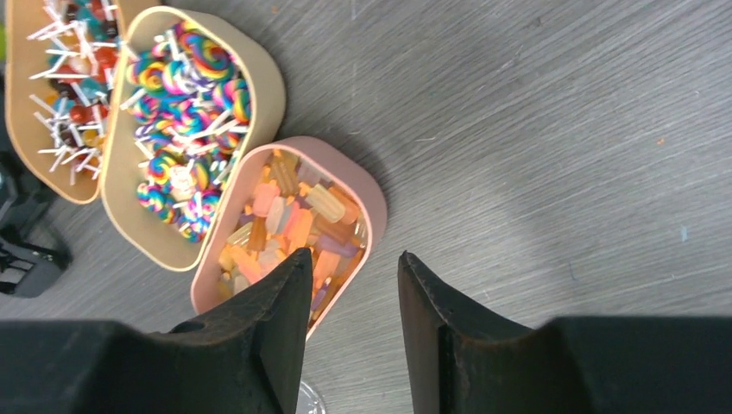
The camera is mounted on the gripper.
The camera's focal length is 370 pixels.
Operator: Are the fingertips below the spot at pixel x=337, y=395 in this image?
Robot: no
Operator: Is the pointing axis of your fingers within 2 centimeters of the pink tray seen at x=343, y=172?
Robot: no
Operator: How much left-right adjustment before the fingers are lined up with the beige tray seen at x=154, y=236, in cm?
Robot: 17.3 centimeters left
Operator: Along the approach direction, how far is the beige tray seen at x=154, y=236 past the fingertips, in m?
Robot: 0.105 meters
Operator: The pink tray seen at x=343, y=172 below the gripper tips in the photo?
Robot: no
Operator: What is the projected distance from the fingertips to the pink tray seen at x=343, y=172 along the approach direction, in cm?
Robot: 8.2 centimeters
